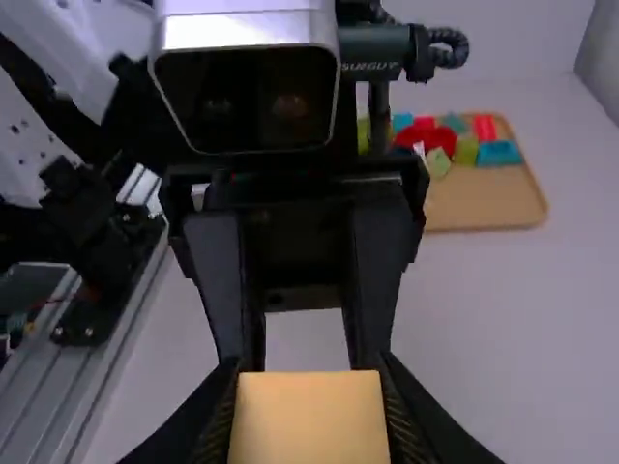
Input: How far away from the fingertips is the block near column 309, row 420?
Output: 0.013 m.
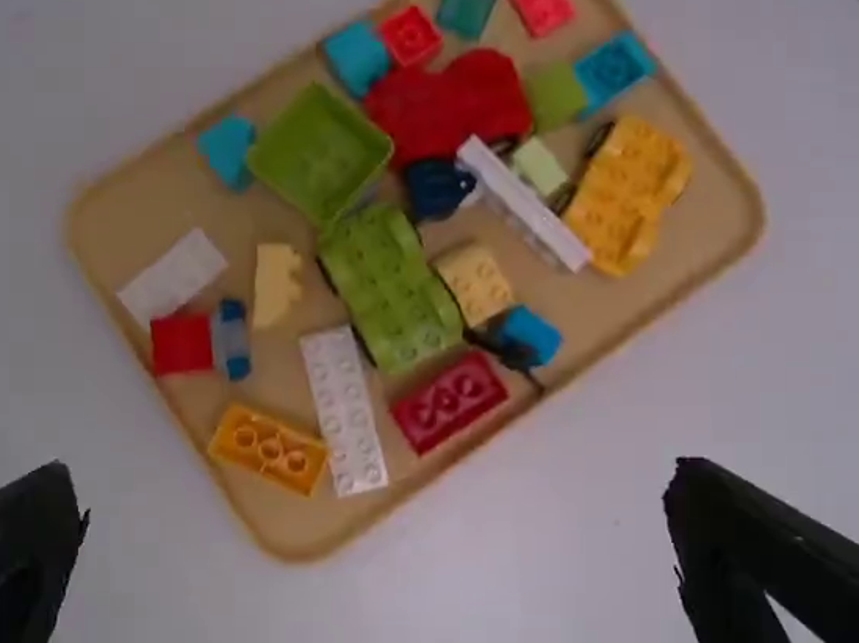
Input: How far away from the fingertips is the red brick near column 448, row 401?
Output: 0.267 m.
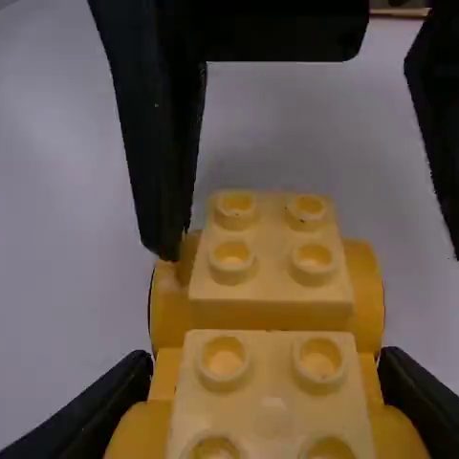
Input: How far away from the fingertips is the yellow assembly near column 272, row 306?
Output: 0.028 m.
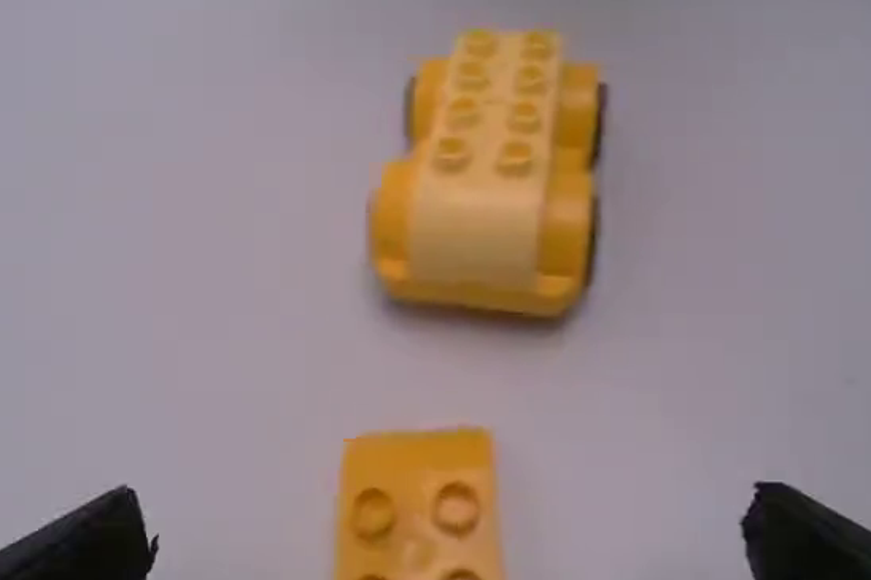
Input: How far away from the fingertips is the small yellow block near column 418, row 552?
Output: 0.027 m.
